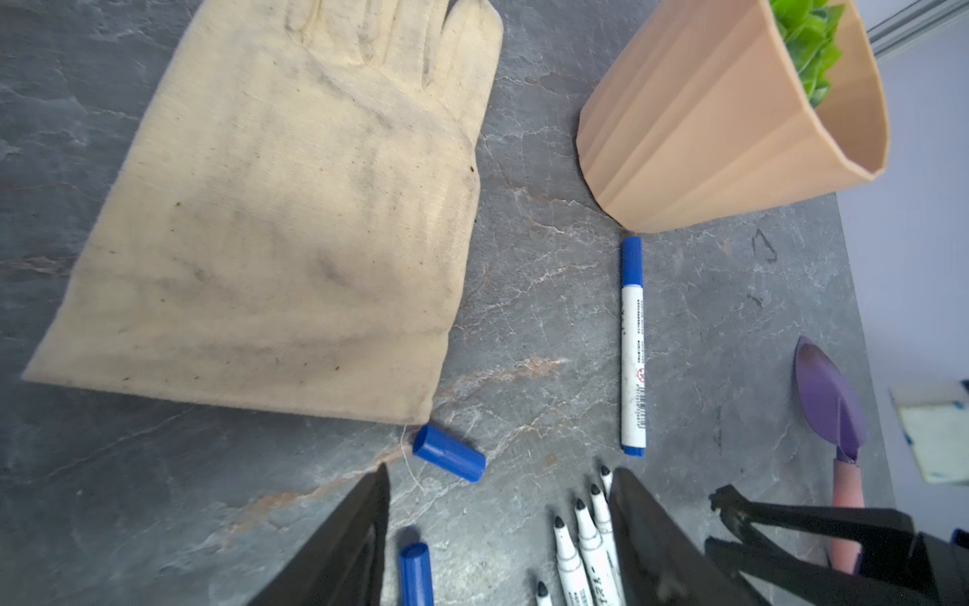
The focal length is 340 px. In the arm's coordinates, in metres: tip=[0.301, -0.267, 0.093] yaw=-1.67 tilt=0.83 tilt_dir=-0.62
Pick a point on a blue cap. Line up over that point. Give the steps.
Blue cap: pixel (439, 449)
Where the gripper would land: (413, 453)
Offset right in the image: about 0.010 m
Offset up in the image: about 0.001 m
Image right, in the arm's axes = (cos(yaw), sin(yaw)) = (cos(-1.67), sin(-1.67)) = (-0.099, -0.995)
Image up, in the arm's axes = (-sin(yaw), cos(yaw)) = (0.995, -0.099)
Move = offset right * image right + offset up * image up = 0.010 * (-0.099, -0.995) + 0.001 * (0.995, -0.099) = (0.000, -0.010) m
New position = tip + move = (0.301, -0.267) + (0.000, -0.010) = (0.301, -0.277) m
Length of the move = sqrt(0.000^2 + (-0.010)^2) = 0.010 m
Lined up already (within 0.02 m)? 0.010 < 0.02, so yes
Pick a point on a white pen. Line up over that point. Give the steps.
White pen: pixel (573, 579)
Where the gripper would land: (413, 453)
Offset right in the image: about 0.086 m
Offset up in the image: about -0.065 m
Image right, in the arm's axes = (cos(yaw), sin(yaw)) = (cos(-1.67), sin(-1.67)) = (-0.099, -0.995)
Image up, in the arm's axes = (-sin(yaw), cos(yaw)) = (0.995, -0.099)
Move = offset right * image right + offset up * image up = 0.086 * (-0.099, -0.995) + (-0.065) * (0.995, -0.099) = (-0.073, -0.079) m
New position = tip + move = (0.301, -0.267) + (-0.073, -0.079) = (0.228, -0.346) m
Length of the move = sqrt((-0.073)^2 + (-0.079)^2) = 0.108 m
Lined up already (within 0.02 m)? 0.108 >= 0.02, so no
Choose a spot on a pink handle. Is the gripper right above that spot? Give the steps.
Pink handle: pixel (846, 495)
Where the gripper would land: (413, 453)
Offset right in the image: about 0.395 m
Offset up in the image: about -0.067 m
Image right, in the arm's axes = (cos(yaw), sin(yaw)) = (cos(-1.67), sin(-1.67)) = (-0.099, -0.995)
Image up, in the arm's axes = (-sin(yaw), cos(yaw)) = (0.995, -0.099)
Move = offset right * image right + offset up * image up = 0.395 * (-0.099, -0.995) + (-0.067) * (0.995, -0.099) = (-0.106, -0.386) m
New position = tip + move = (0.301, -0.267) + (-0.106, -0.386) = (0.195, -0.653) m
Length of the move = sqrt((-0.106)^2 + (-0.386)^2) = 0.400 m
Lined up (within 0.02 m)? 0.400 >= 0.02, so no
